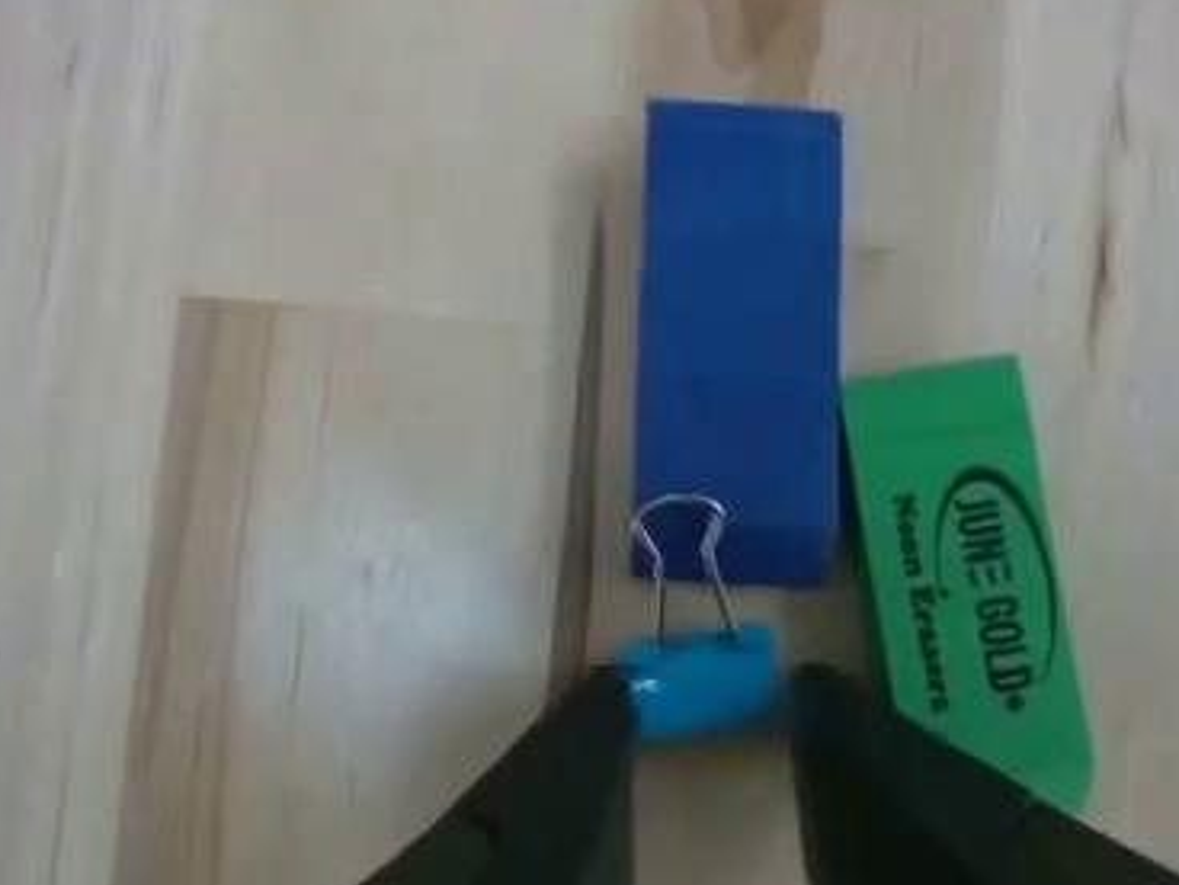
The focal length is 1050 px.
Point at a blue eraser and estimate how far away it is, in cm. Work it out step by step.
Location: (738, 360)
Opposite edges: (738, 107), (738, 581)
Size in pixels = 581 - 107 = 474 px
Actual size ~ 4.6 cm
Depth = focal length * actual size / size in pixels = 1050 * 4.6 / 474 = 10.2 cm
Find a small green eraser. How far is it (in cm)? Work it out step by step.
Location: (943, 453)
Opposite edges: (871, 612), (1057, 579)
Size in pixels = sqrt((1057 - 871)**2 + (612 - 579)**2) = 189 px
Actual size ~ 1.8 cm
Depth = focal length * actual size / size in pixels = 1050 * 1.8 / 189 = 10.0 cm
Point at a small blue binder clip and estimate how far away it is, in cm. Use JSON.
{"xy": [700, 678], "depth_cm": 10.0}
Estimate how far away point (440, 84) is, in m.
0.105
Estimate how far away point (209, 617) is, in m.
0.102
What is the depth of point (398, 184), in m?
0.105
